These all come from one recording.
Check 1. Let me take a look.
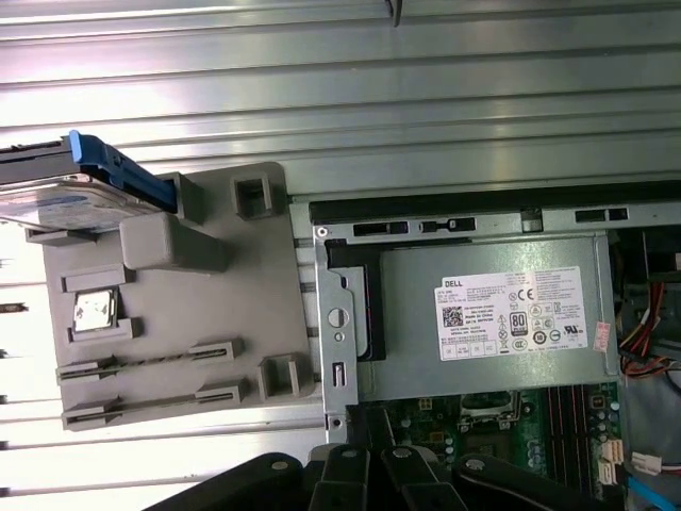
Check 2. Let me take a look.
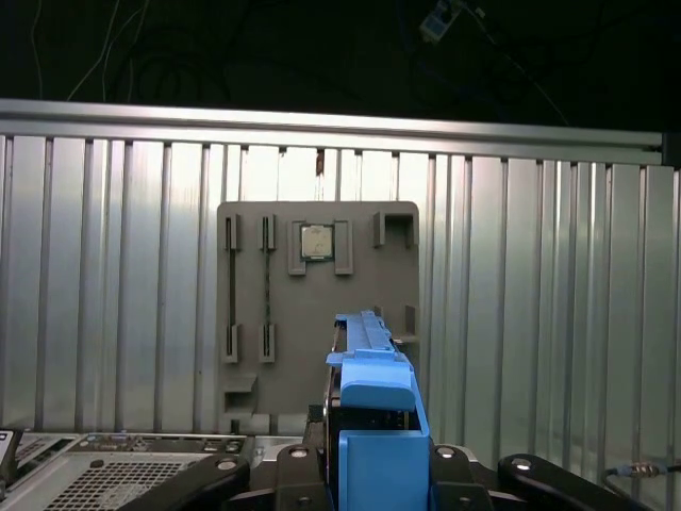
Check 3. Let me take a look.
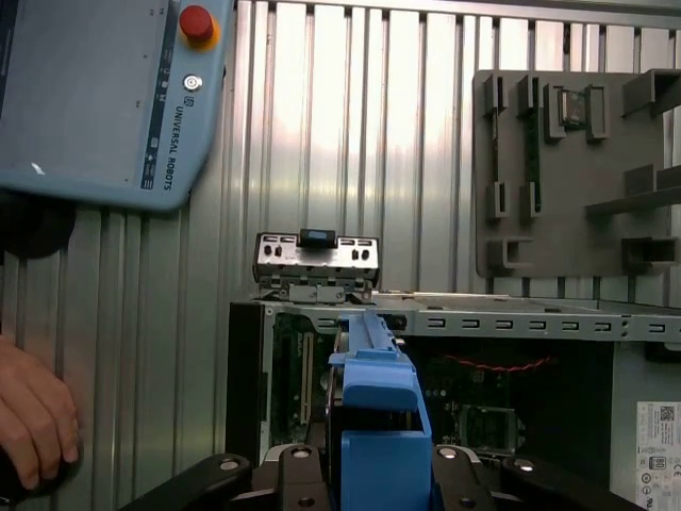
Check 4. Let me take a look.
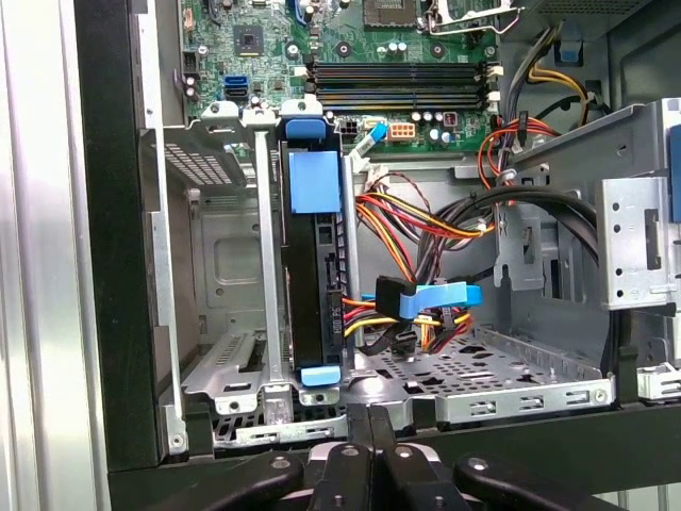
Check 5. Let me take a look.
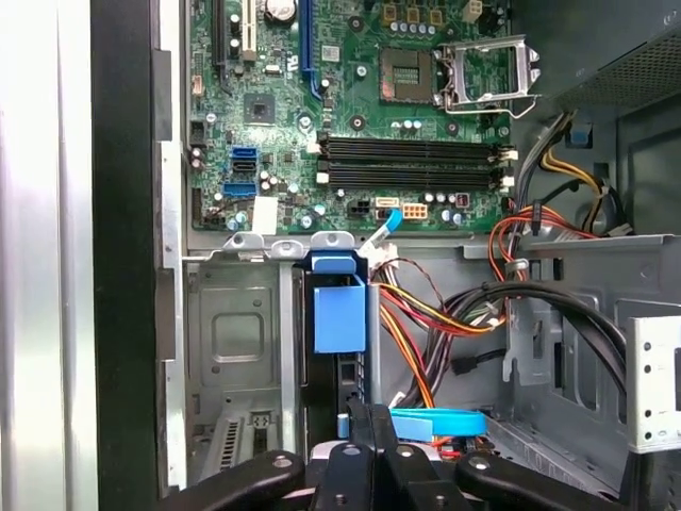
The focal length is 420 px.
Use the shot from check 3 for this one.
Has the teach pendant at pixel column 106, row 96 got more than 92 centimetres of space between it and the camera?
No

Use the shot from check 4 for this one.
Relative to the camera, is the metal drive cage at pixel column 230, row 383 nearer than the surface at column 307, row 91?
Yes

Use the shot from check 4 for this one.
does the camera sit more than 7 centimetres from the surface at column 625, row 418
Yes

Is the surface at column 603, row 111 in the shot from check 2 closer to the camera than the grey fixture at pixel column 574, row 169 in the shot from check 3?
No

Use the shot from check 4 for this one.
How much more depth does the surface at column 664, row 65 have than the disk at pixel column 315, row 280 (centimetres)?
12.5 centimetres

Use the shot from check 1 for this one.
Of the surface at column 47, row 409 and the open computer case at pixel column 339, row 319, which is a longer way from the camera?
The surface at column 47, row 409

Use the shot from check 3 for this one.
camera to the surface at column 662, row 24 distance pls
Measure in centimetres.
45.7 centimetres

